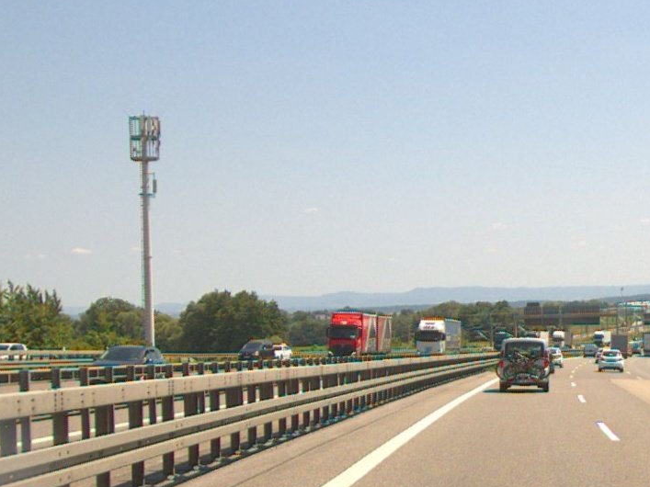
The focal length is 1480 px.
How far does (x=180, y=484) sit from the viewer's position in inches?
664

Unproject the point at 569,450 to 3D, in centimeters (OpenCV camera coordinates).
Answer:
(364, 296, 2194)

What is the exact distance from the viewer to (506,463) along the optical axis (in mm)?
19555

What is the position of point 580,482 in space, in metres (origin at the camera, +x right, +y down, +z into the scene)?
(2.94, 2.63, 16.85)

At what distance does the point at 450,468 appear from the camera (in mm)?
19039

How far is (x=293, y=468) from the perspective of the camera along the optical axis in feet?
62.5

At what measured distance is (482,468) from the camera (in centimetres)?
1889

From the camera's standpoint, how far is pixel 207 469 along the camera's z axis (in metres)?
18.6

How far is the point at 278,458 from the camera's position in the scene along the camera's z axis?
828 inches

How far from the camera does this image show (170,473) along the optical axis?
56.9 feet

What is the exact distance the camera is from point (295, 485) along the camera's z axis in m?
16.8
